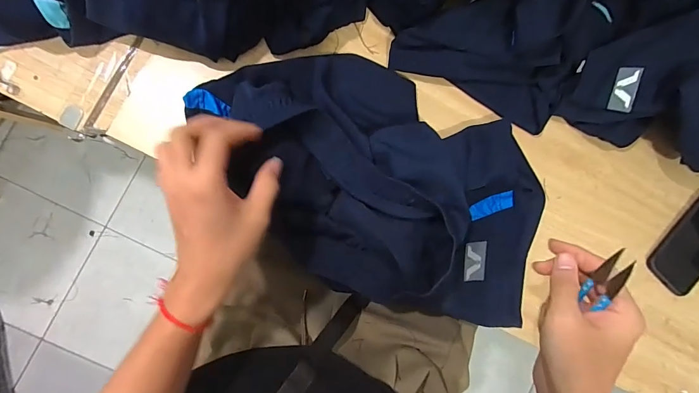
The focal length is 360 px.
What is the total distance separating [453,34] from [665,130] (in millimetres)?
338

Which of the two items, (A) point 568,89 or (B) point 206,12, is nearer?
(B) point 206,12

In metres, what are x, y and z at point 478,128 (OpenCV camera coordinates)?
(0.176, -0.092, 0.484)

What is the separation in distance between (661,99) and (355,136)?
382mm

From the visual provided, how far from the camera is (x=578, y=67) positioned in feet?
1.559

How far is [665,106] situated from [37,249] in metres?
1.649

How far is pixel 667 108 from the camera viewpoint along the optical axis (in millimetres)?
441

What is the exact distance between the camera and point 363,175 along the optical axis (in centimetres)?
44.0

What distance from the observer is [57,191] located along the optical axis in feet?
3.924

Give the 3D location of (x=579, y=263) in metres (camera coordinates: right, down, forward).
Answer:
(0.223, 0.065, 0.346)

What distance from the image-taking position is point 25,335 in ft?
3.904

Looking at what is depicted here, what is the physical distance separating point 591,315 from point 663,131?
14.25 inches

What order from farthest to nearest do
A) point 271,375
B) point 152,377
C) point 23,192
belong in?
1. point 23,192
2. point 271,375
3. point 152,377

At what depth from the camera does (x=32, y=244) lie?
1.193 meters

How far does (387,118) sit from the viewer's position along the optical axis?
0.476 meters

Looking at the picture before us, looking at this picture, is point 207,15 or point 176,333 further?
point 207,15

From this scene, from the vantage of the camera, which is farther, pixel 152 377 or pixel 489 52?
pixel 489 52

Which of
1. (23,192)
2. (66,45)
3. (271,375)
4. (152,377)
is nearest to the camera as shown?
(152,377)

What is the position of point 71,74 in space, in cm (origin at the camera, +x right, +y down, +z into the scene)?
(-34.5, -15.1, 44.3)

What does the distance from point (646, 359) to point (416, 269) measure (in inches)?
15.22

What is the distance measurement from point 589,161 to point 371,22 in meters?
0.372

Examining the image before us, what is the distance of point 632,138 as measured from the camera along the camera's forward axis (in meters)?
0.520

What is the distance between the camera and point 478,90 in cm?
50.3
